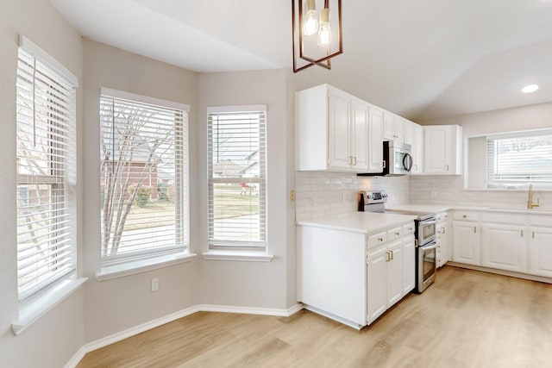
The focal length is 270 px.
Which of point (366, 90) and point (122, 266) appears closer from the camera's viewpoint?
point (122, 266)

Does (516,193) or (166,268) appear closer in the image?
(166,268)

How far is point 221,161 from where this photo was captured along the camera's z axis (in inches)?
109

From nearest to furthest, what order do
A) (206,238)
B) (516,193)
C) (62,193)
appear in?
1. (62,193)
2. (206,238)
3. (516,193)

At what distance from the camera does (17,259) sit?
1.44 metres

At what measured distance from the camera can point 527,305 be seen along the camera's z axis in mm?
2879

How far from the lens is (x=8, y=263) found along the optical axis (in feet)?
4.48

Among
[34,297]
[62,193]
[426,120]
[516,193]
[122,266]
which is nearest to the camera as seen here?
[34,297]

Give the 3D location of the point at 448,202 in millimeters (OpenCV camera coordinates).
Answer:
(2962, 325, 4625)

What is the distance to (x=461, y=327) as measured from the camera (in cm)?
247

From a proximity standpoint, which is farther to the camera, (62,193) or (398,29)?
(398,29)

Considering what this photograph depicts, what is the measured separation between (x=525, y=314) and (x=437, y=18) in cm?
306

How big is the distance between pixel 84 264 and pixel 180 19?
6.44 feet

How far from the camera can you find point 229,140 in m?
2.76

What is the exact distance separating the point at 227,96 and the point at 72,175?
4.89 feet

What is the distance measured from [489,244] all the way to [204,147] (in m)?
4.17

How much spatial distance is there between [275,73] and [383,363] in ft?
8.60

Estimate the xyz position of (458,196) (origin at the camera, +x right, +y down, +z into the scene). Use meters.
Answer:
(3.06, 0.20, 4.54)

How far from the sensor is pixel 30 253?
5.24ft

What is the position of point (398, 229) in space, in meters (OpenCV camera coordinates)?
(1.29, 0.48, 2.84)

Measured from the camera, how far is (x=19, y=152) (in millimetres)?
1530

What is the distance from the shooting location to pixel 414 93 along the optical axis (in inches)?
155

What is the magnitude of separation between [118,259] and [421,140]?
14.6 ft
